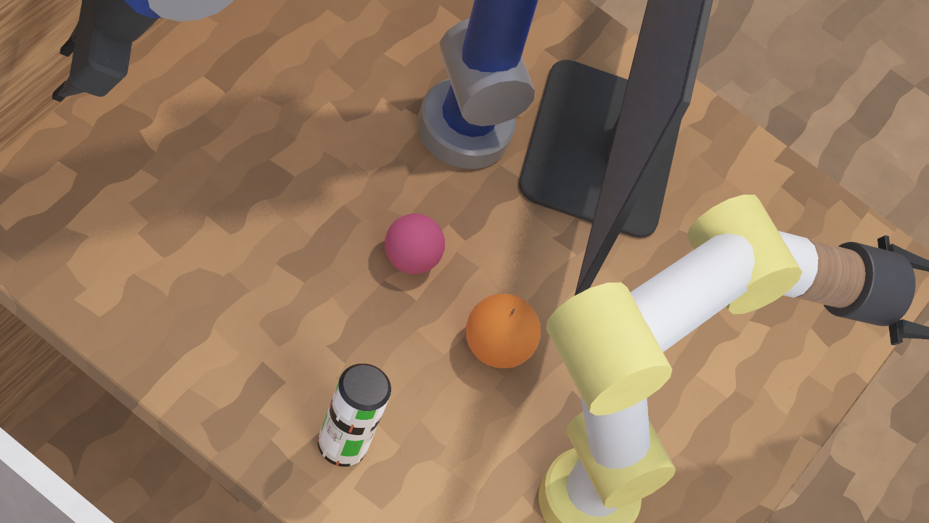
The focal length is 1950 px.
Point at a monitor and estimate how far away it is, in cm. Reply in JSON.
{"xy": [632, 142], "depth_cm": 202.3}
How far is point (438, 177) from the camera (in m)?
2.251
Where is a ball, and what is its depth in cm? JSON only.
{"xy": [414, 243], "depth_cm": 212.1}
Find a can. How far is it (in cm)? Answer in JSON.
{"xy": [353, 414], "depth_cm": 192.9}
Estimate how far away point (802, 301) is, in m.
2.277
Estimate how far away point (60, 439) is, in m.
2.754
